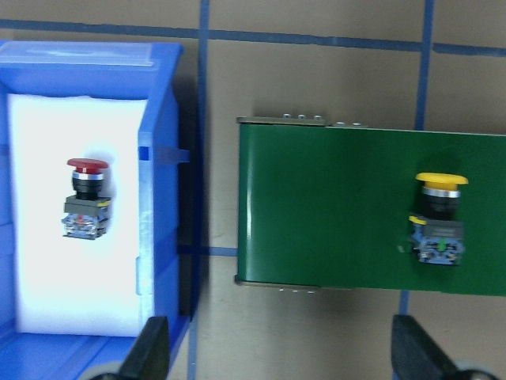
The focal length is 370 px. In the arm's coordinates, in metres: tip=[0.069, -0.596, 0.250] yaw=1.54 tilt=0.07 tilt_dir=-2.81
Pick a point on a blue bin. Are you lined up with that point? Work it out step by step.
Blue bin: pixel (104, 70)
Where the gripper would land: (275, 242)
Error right in the image ≈ -0.155 m
Error up in the image ≈ 0.164 m
Image right, in the arm's axes = (cos(yaw), sin(yaw)) = (cos(1.54), sin(1.54)) = (0.031, 1.000)
Image up, in the arm's axes = (-sin(yaw), cos(yaw)) = (-1.000, 0.031)
Move = error right × image right + error up × image up = -0.155 × (0.031, 1.000) + 0.164 × (-1.000, 0.031) = (-0.169, -0.150) m
New position = tip + move = (0.069, -0.596) + (-0.169, -0.150) = (-0.100, -0.746) m
Distance to move = √((-0.169)² + (-0.150)²) = 0.226 m
Lined up (within 0.02 m)? 0.226 ≥ 0.02, so no
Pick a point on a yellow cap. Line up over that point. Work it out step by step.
Yellow cap: pixel (439, 181)
Where the gripper would land: (275, 242)
Error right in the image ≈ 0.149 m
Error up in the image ≈ 0.056 m
Image right, in the arm's axes = (cos(yaw), sin(yaw)) = (cos(1.54), sin(1.54)) = (0.031, 1.000)
Image up, in the arm's axes = (-sin(yaw), cos(yaw)) = (-1.000, 0.031)
Move = error right × image right + error up × image up = 0.149 × (0.031, 1.000) + 0.056 × (-1.000, 0.031) = (-0.051, 0.151) m
New position = tip + move = (0.069, -0.596) + (-0.051, 0.151) = (0.018, -0.445) m
Distance to move = √((-0.051)² + 0.151²) = 0.159 m
Lined up before the move (within 0.02 m)? 0.159 ≥ 0.02, so no
